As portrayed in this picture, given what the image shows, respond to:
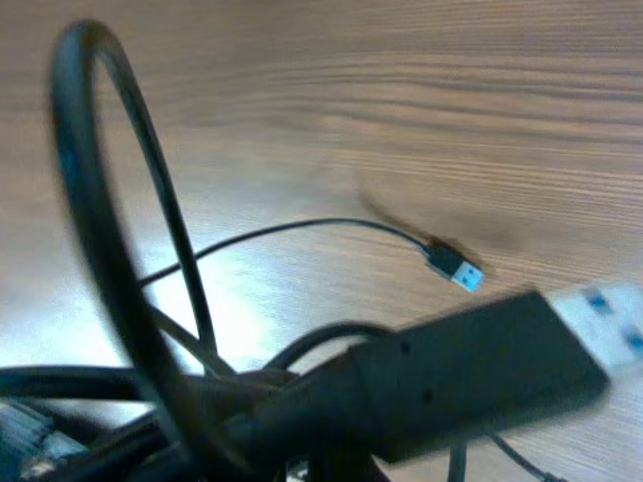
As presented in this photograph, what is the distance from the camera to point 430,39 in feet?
0.761

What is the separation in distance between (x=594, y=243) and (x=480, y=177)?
63mm

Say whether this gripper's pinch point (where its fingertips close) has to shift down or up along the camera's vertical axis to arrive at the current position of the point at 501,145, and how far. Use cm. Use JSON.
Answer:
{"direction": "up", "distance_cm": 8.4}

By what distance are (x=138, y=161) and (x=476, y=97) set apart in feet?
0.845

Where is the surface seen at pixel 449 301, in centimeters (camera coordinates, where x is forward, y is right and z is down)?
(25.7, 7.5, 3.6)

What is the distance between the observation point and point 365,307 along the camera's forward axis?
28.2cm

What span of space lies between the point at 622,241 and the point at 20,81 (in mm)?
489

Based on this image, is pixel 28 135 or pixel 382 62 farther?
pixel 28 135

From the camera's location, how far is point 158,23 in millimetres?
310

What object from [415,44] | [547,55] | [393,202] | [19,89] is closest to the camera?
[547,55]

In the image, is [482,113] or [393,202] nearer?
[482,113]

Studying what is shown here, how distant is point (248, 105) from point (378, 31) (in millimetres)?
97

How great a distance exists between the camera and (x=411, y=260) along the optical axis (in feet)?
0.859

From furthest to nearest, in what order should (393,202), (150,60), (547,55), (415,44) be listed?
(150,60) > (393,202) > (415,44) > (547,55)

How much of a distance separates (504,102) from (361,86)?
79 mm

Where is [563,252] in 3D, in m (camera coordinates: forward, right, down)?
(0.225, 0.123, 0.006)

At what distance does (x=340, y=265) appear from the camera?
0.932ft

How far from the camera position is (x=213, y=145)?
310 mm

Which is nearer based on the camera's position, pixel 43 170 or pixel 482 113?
pixel 482 113

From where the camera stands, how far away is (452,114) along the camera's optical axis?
23.5cm

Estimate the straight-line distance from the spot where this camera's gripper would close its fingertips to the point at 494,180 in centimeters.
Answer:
18.0

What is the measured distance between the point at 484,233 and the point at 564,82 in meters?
0.082

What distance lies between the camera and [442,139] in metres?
0.240

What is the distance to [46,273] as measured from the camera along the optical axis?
44.0cm

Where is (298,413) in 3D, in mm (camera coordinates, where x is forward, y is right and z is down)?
(75, -4, 30)

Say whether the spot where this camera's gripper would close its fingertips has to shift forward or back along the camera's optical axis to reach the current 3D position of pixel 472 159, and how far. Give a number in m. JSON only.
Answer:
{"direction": "forward", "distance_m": 0.141}

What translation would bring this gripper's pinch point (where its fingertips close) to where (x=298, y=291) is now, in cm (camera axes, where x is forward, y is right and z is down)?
(20.8, -1.3, 0.0)
